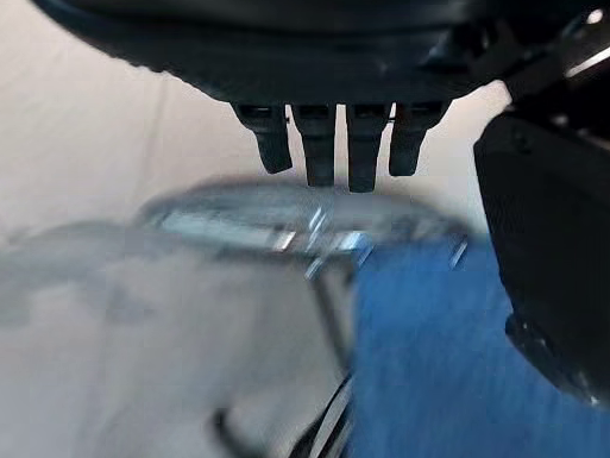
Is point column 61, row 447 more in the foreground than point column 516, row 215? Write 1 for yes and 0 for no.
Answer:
0
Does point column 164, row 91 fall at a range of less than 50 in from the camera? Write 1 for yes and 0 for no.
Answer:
1
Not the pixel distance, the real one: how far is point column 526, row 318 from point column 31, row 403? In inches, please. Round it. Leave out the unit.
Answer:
23
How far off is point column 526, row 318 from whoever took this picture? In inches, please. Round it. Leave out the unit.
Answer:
3
